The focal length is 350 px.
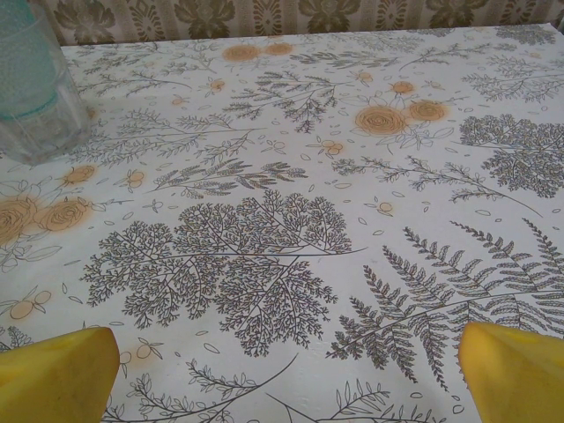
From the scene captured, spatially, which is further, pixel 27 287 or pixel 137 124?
pixel 137 124

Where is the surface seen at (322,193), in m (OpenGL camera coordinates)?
(0.025, 0.012, -0.228)

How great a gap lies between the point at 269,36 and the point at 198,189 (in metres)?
0.244

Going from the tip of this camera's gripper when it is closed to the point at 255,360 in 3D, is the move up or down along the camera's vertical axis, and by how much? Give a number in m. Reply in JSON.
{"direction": "down", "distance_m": 0.034}

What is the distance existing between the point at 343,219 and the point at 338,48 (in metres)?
0.236

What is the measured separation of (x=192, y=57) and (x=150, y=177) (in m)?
0.185

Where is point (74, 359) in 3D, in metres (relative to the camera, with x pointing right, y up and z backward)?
(-0.047, -0.033, -0.076)

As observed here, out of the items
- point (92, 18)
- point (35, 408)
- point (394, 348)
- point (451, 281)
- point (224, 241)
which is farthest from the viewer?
point (92, 18)

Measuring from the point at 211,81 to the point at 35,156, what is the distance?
0.163 m

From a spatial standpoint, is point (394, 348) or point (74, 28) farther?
point (74, 28)

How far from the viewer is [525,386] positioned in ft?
0.228

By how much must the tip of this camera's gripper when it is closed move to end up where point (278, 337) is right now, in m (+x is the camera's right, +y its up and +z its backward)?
(-0.004, -0.026, -0.074)

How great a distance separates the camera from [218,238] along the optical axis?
20.8 cm

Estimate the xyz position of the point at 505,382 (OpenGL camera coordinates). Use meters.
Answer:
(0.049, -0.038, -0.076)

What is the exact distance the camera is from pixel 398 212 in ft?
0.701

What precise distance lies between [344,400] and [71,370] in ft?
0.371

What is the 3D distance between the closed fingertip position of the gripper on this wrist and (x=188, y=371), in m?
0.089

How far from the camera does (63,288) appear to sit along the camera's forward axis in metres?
0.191

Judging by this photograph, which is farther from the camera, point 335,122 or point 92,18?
point 92,18

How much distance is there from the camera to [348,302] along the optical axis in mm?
177

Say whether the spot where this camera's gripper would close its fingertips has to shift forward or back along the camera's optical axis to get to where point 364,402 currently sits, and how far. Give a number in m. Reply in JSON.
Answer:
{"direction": "forward", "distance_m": 0.054}

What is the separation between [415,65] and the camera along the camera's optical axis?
33.3cm

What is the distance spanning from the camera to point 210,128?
11.09 inches

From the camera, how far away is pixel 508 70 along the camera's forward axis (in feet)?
1.046

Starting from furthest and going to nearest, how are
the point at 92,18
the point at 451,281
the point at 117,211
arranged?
the point at 92,18 → the point at 117,211 → the point at 451,281

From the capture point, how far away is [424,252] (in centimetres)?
19.4

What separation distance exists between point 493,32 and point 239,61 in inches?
11.02
